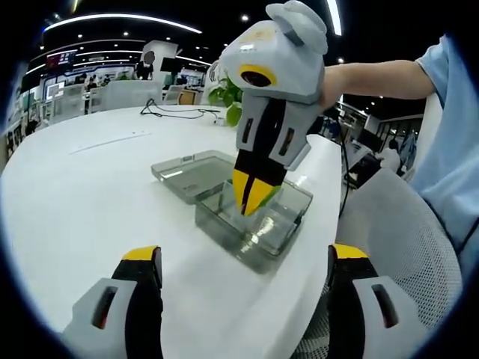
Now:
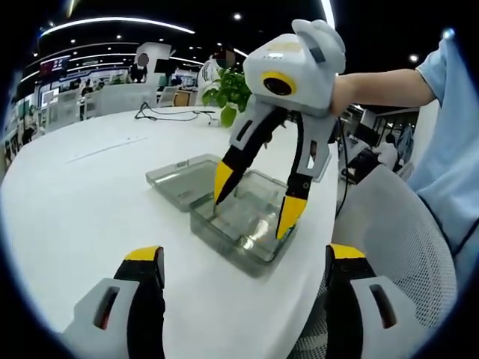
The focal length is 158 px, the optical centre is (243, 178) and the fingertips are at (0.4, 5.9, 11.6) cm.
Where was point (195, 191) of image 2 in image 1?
[201, 185]
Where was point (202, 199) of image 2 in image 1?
[208, 192]
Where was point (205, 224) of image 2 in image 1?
[212, 216]
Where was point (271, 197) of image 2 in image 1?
[277, 195]
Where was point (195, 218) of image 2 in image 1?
[201, 211]
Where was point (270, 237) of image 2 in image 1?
[275, 233]
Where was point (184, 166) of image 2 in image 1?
[190, 160]
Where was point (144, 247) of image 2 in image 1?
[141, 247]
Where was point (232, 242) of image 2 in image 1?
[238, 235]
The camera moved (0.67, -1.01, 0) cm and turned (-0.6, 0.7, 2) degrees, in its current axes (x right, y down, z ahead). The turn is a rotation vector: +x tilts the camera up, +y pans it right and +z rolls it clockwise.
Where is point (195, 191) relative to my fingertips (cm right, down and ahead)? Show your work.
Match in image 1: (201, 185)
Lens distortion: small
Corrected for the turn = (201, 185) rotated by (0.6, -0.7, -2) degrees = (199, 185)
Shift in y = 185 − 191 = -6 px, too small to triangulate
Depth ≈ 23.1 cm
Right of the camera ≈ -7.2 cm
Down from the camera ≈ 2.0 cm
From the fingertips = (right, down, depth) − fingertips = (-7.2, 2.0, 23.1) − (0.4, 5.9, 11.6) = (-7.6, -3.9, 11.5) cm
Would closing now pinch that exact spot? no
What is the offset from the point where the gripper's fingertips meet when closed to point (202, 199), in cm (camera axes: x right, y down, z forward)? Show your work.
Match in image 1: (208, 192)
Lens distortion: small
Corrected for the turn = (208, 192) rotated by (0.6, -0.7, -2) degrees = (206, 192)
Shift in y = 192 − 199 = -7 px, too small to triangulate
Depth ≈ 20.2 cm
Right of the camera ≈ -5.4 cm
Down from the camera ≈ 2.7 cm
From the fingertips = (right, down, depth) − fingertips = (-5.4, 2.7, 20.2) − (0.4, 5.9, 11.6) = (-5.8, -3.2, 8.6) cm
Would closing now pinch that exact spot? no
